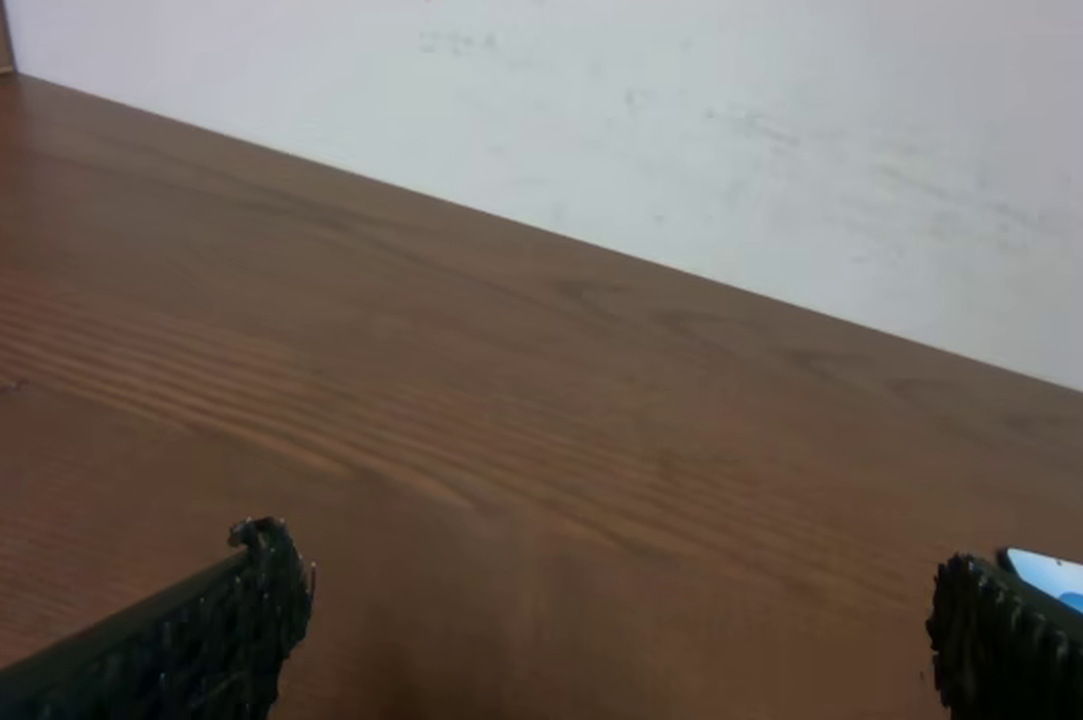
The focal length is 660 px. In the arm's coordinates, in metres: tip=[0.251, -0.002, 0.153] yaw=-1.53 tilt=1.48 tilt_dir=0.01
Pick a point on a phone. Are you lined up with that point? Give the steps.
Phone: at (1077, 584)
Spot straight below the gripper: below the picture
Offset right in the picture ≈ 0.323 m
Offset up in the picture ≈ 0.192 m
Picture right, in the arm's axes = (cos(yaw), sin(yaw)) = (cos(-1.53), sin(-1.53)) = (0.041, -0.999)
Picture up, in the arm's axes = (-sin(yaw), cos(yaw)) = (0.999, 0.041)
Move = offset right × picture right + offset up × picture up = 0.323 × (0.041, -0.999) + 0.192 × (0.999, 0.041) = (0.205, -0.315) m
New position = tip + move = (0.251, -0.002) + (0.205, -0.315) = (0.456, -0.317) m
Distance to move = √(0.205² + (-0.315)²) = 0.376 m
Lined up (within 0.02 m)? 0.376 ≥ 0.02, so no
